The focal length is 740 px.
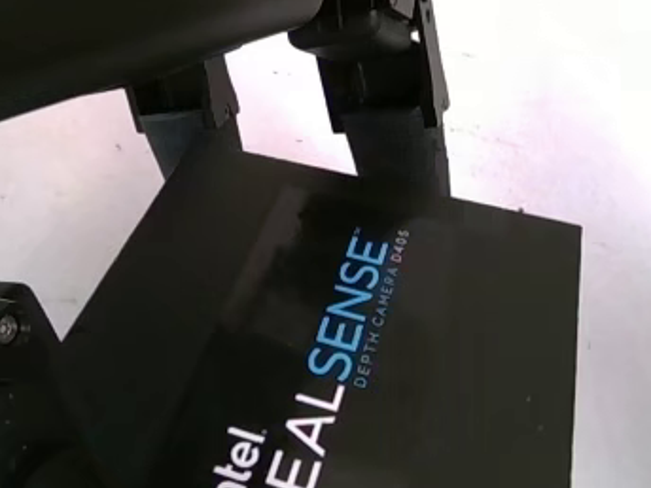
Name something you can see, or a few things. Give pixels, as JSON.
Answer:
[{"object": "lid", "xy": [392, 371]}]

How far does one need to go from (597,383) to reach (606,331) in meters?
0.023

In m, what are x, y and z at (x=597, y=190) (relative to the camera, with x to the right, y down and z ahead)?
(0.114, -0.023, 0.325)

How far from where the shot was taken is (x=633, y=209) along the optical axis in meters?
0.326

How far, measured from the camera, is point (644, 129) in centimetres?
35.3

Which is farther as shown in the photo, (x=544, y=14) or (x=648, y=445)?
(x=544, y=14)

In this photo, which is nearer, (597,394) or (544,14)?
(597,394)

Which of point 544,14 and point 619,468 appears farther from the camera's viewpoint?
point 544,14

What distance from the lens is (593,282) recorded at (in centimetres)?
29.8

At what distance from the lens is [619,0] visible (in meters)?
0.399

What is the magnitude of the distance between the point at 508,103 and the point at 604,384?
0.421ft

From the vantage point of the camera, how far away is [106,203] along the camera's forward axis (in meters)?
0.242

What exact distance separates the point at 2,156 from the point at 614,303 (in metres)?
0.232

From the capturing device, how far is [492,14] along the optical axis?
1.194 feet

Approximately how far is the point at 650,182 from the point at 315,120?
0.509 ft

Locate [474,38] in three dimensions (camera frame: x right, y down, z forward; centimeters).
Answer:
(7.0, -9.7, 35.0)

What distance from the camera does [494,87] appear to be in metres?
0.338

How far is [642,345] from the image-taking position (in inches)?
11.40
